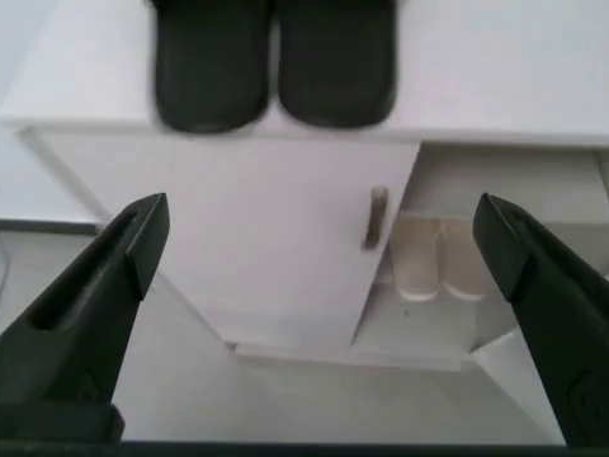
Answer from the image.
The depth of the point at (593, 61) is 12 inches.
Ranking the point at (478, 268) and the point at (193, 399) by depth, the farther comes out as the point at (193, 399).
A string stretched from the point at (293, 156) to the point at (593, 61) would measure 9 inches.
